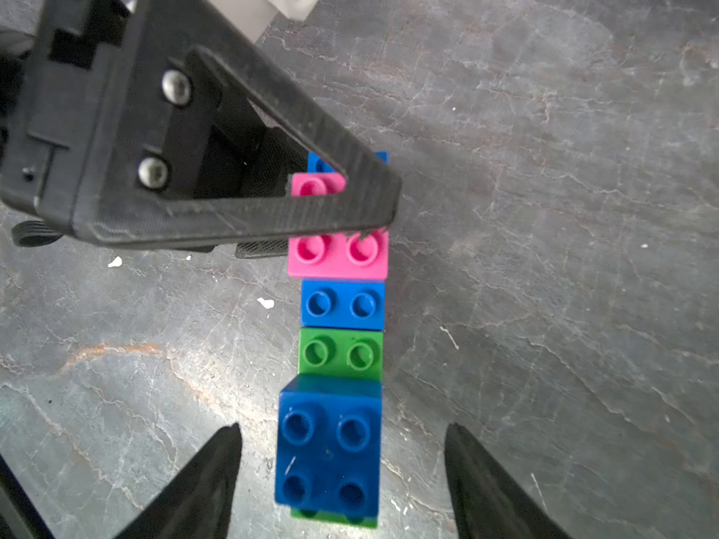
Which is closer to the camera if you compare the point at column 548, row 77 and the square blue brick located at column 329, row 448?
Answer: The square blue brick located at column 329, row 448
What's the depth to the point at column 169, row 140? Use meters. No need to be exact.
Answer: Approximately 0.08 meters
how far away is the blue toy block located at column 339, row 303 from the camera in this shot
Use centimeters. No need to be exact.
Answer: Approximately 10 centimeters
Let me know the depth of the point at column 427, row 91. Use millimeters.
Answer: Approximately 213 millimeters
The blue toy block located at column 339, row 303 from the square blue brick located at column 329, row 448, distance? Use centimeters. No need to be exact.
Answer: Approximately 4 centimeters
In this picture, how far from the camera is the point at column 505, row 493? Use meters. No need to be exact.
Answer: Approximately 0.07 meters
